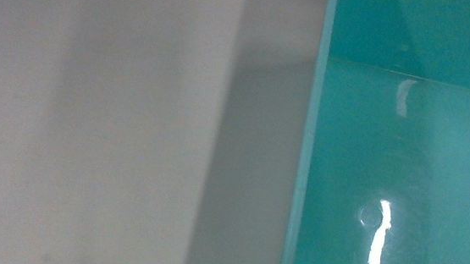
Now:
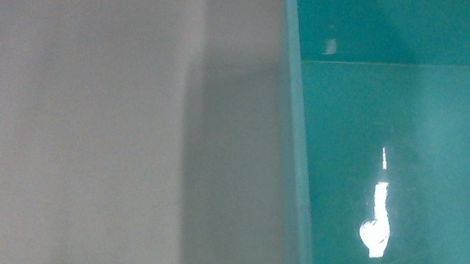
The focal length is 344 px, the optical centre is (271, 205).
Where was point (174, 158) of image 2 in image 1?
[203, 181]
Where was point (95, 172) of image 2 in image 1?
[130, 191]
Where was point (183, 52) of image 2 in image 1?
[214, 81]
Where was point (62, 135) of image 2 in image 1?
[100, 156]
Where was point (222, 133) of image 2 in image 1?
[249, 158]
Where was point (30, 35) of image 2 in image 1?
[74, 62]
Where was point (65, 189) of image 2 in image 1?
[102, 207]
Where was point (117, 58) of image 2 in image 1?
[152, 85]
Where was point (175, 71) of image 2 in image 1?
[207, 98]
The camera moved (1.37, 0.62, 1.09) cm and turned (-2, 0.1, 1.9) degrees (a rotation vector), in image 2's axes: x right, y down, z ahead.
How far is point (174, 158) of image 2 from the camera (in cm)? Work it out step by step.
Match in image 1: (203, 181)
Lens distortion: small
Without the rotation = (203, 181) rotated by (2, -0.1, -1.9) degrees = (201, 171)
Parallax in x = 201 - 174 = 27 px
Pixels from centre = 201 - 271 = -70 px
Depth = (focal length * move right - pixels from centre * move ahead) / parallax = (344 * 1.37 - (-70) * 1.09) / 27 = (471.28 - (-76.3)) / 27 = 547.58 / 27 = 20.3 cm
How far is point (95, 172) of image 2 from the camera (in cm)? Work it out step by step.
Match in image 1: (130, 191)
Lens distortion: small
Without the rotation = (130, 191) rotated by (2, -0.1, -1.9) degrees = (128, 184)
Parallax in x = 128 - 95 = 33 px
Pixels from centre = 128 - 271 = -143 px
Depth = (focal length * move right - pixels from centre * move ahead) / parallax = (344 * 1.37 - (-143) * 1.09) / 33 = (471.28 - (-155.87)) / 33 = 627.15 / 33 = 19.0 cm
